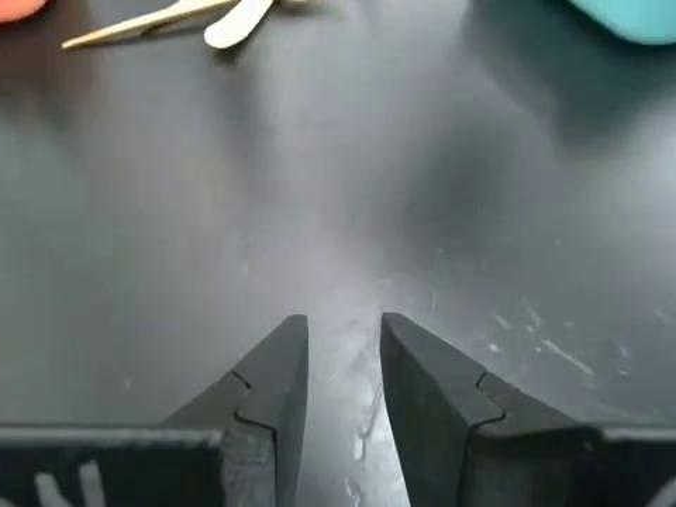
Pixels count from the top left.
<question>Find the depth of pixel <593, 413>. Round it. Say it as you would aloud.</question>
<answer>eight inches</answer>
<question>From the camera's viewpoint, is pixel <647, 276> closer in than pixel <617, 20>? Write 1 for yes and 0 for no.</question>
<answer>1</answer>
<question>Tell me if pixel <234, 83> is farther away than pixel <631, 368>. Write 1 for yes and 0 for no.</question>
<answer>1</answer>
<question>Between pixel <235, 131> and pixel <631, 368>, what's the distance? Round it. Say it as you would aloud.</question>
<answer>nine inches</answer>
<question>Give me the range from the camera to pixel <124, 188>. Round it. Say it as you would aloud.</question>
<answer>ten inches</answer>
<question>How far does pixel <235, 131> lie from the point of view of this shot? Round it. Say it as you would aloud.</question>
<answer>eleven inches</answer>
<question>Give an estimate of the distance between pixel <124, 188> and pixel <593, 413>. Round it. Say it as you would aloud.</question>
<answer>ten inches</answer>
